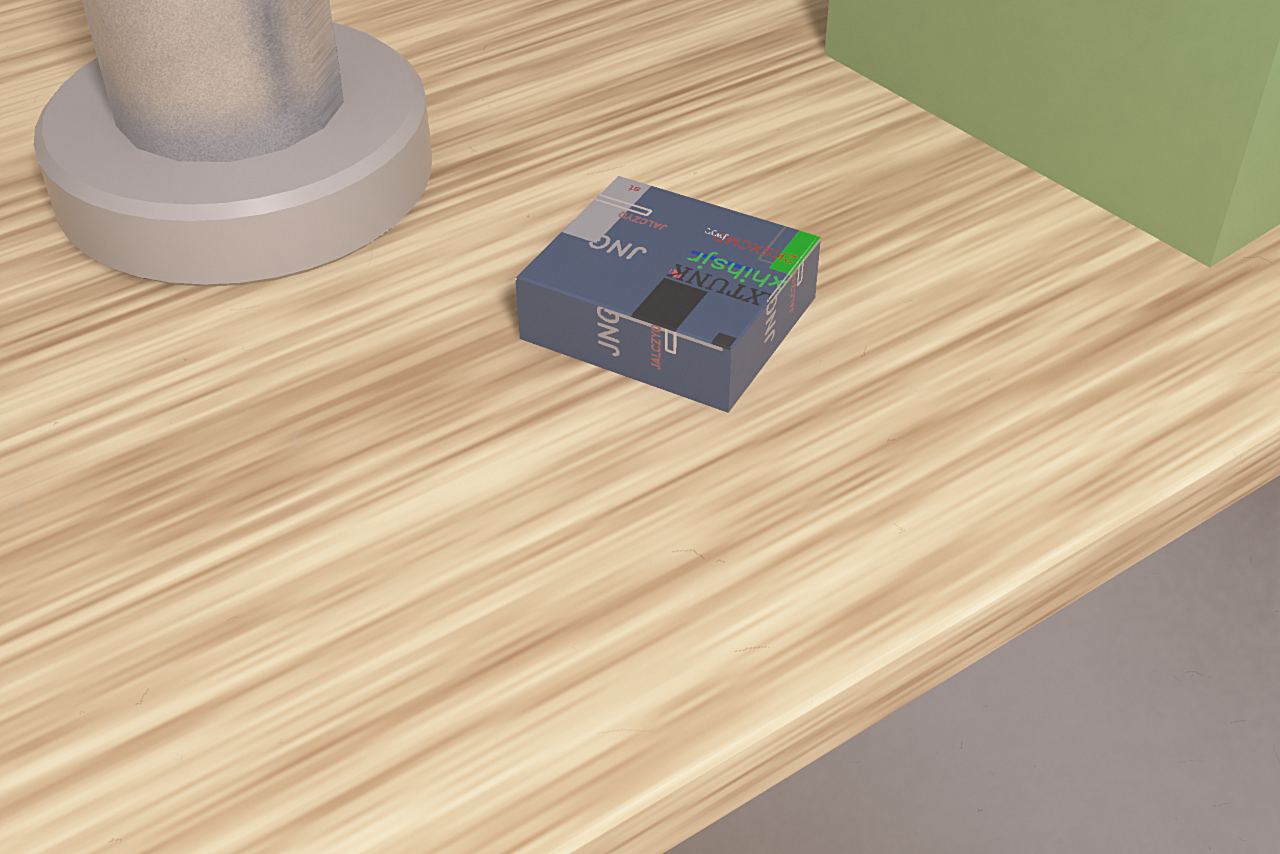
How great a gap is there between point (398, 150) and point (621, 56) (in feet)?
0.496

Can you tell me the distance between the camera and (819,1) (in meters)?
0.702

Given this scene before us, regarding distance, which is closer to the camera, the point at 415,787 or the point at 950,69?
the point at 415,787

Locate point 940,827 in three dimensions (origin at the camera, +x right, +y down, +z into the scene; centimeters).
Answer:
(25.5, 34.0, 129.5)

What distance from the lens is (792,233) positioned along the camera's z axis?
0.520m

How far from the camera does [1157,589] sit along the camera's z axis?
149.1cm

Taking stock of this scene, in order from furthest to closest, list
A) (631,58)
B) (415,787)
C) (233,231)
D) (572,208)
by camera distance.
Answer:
(631,58), (572,208), (233,231), (415,787)

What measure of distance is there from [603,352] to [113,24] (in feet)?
0.651

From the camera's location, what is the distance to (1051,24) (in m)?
0.560

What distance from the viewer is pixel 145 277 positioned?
54.2cm

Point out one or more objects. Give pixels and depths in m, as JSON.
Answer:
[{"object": "box", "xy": [669, 291], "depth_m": 0.496}]

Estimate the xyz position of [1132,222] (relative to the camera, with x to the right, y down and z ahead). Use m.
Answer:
(0.184, -0.076, 0.570)

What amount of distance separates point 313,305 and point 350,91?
93mm

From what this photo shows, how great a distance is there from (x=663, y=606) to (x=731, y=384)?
0.086 metres

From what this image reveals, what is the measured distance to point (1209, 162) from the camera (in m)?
0.531

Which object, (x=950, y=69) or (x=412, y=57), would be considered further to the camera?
(x=412, y=57)

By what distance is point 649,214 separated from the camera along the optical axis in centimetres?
52.8

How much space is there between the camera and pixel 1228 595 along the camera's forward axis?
1485 mm
